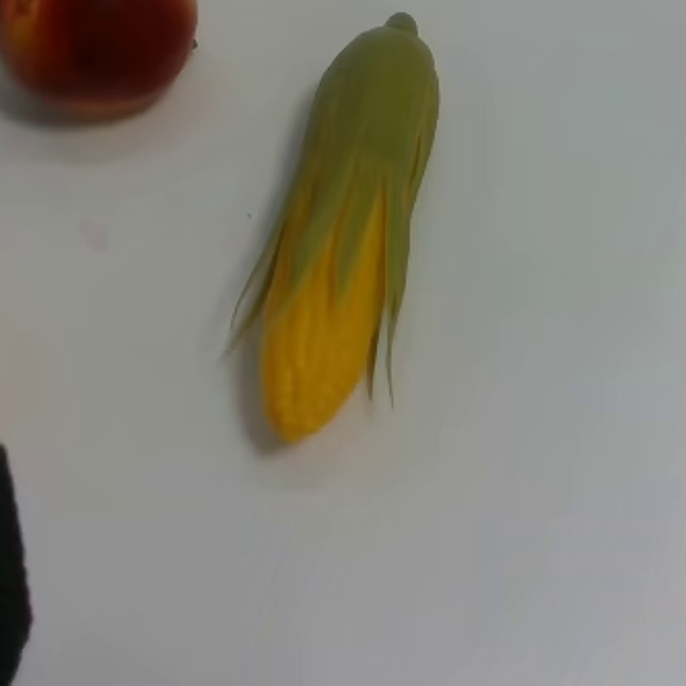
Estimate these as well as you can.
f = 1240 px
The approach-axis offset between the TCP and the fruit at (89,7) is 358 mm.
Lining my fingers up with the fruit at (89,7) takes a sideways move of 155 mm to the left.
